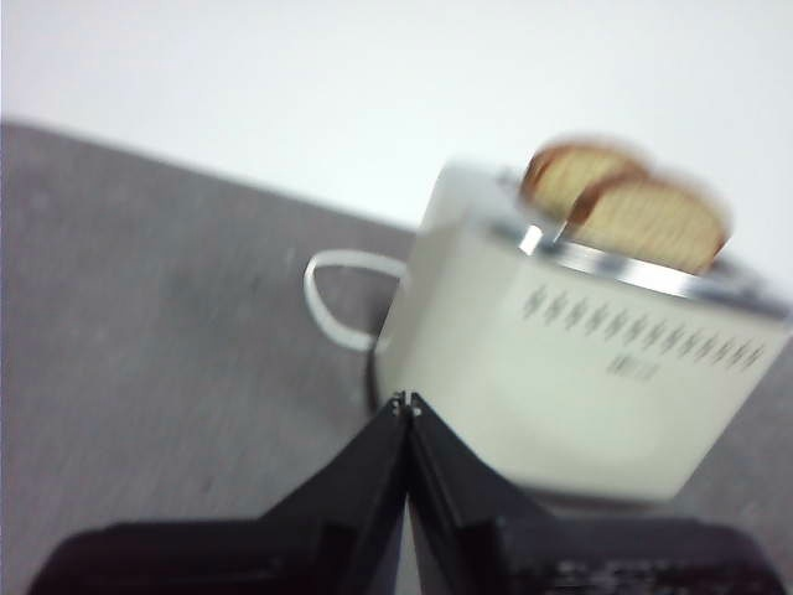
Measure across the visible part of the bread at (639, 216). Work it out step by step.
True size ≈ 9.4 cm
Edges: (577, 199), (725, 239)
Size in the image = √((725 − 577)² + (239 − 199)²) = 153 px
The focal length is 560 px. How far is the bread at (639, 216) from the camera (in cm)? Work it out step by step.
Depth = focal length × true size / size in the image = 560 × 9.4 / 153 = 34.4 cm
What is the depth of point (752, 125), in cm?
82.9
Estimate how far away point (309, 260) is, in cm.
62.0
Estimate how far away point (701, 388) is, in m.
0.354
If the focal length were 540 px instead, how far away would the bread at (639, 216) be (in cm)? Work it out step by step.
Depth = focal length × true size / size in the image = 540 × 9.4 / 153 = 33.2 cm
